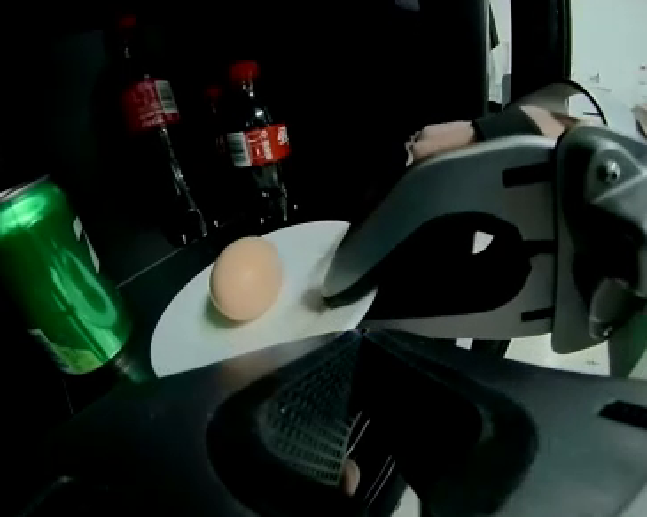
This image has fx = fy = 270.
Query: What distance separates the spot at pixel column 495, row 30 from the camera?
Result: About 1.87 meters
Query: By how much does the camera's distance to the spot at pixel column 502, row 20 exceed its distance to the spot at pixel column 500, row 57?
Result: About 0.28 meters
Query: Is the spot at pixel column 594, row 59 nearer than 0.8 meters to the camera or not? Write 1 for yes and 0 for no.
Result: 0
Query: How far does the camera sit from the spot at pixel column 575, row 77?
Result: About 1.98 meters
Query: Checking: how far is the spot at pixel column 500, row 57 from the spot at pixel column 575, row 77?
Result: About 1.48 meters
Query: Give the 3D distance separating the spot at pixel column 587, row 112 and the spot at pixel column 495, row 30.
Result: About 1.56 meters
